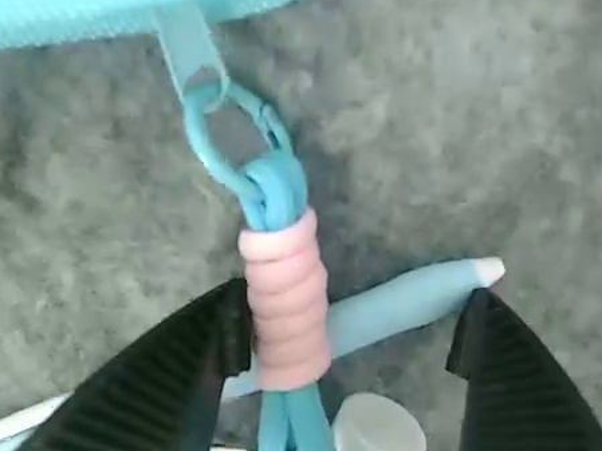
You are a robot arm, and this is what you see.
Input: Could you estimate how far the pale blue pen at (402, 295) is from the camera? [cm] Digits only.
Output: 12.7
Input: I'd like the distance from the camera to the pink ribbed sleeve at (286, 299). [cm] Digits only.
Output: 11.2
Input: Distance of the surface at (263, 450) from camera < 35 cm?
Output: yep
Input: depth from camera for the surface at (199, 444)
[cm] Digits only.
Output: 10.1
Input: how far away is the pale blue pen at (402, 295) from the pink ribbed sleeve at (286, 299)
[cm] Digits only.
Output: 2.8
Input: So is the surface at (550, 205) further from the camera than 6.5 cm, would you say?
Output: yep
